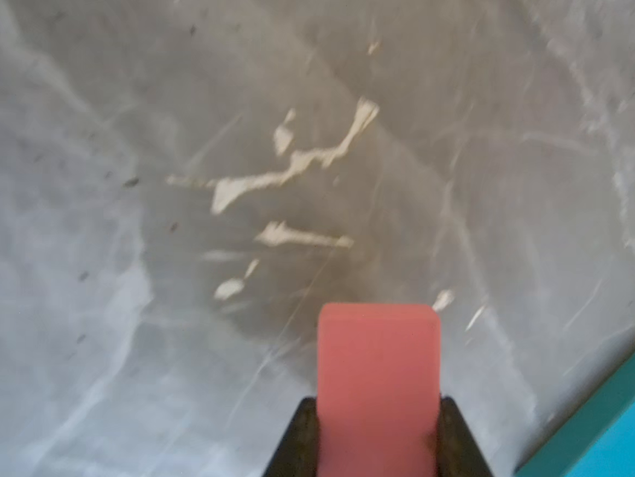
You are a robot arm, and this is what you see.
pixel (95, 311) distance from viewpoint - 11.1 cm
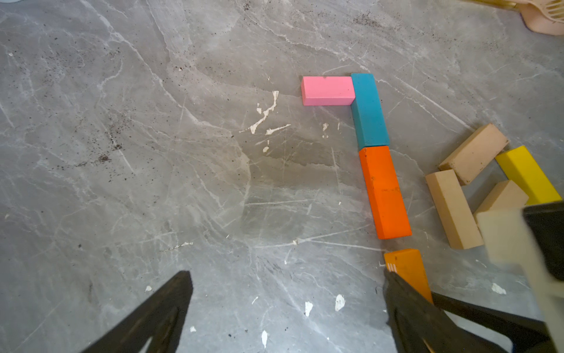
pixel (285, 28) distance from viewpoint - 26.8 cm
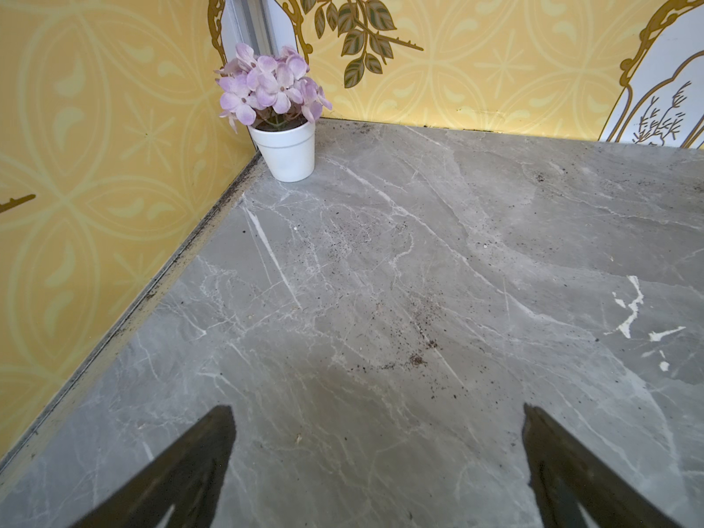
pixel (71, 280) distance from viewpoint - 25.0 cm
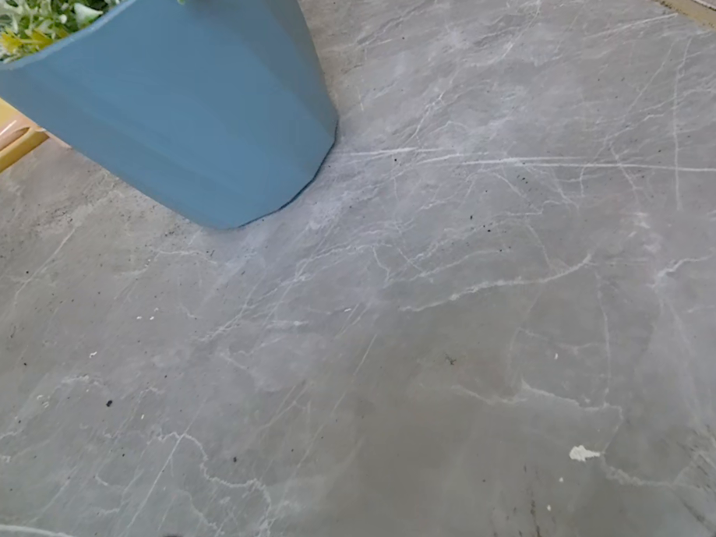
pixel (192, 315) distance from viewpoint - 29.8 cm
